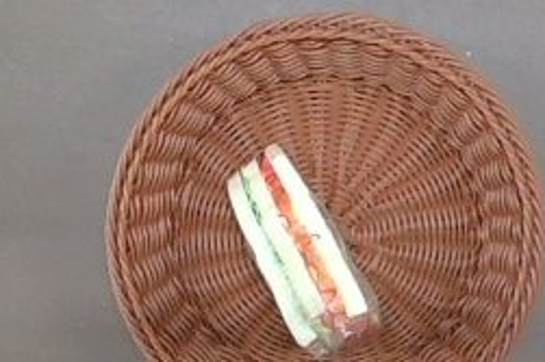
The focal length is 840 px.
(1) In a smallest-to-largest lineup, would putting the triangular white-bread sandwich at pixel (324,300) after the basket at pixel (411,152) be a mistake?
Solution: Yes
(2) Which word should go in the gap of 'in real life, the basket at pixel (411,152) is ___ than the triangular white-bread sandwich at pixel (324,300)', smaller or bigger?
Solution: Bigger
